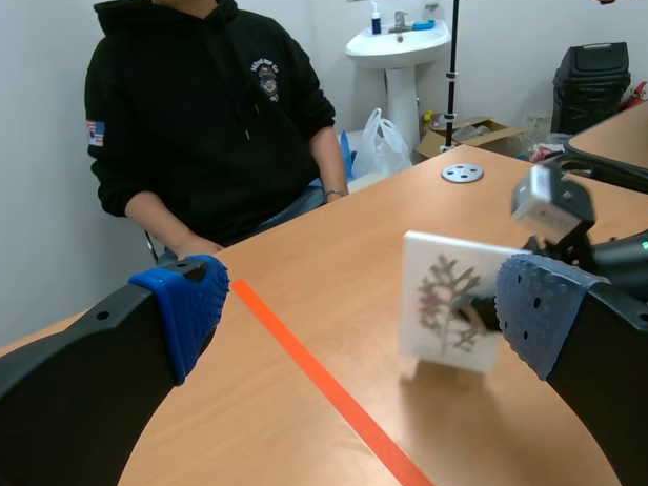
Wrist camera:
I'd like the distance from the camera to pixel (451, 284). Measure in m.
0.346 m

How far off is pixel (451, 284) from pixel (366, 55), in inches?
80.0 in

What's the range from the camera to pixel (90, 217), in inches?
38.6 in

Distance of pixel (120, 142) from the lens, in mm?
827 mm

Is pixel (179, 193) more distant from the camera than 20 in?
yes

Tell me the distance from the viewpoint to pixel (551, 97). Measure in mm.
2308 mm

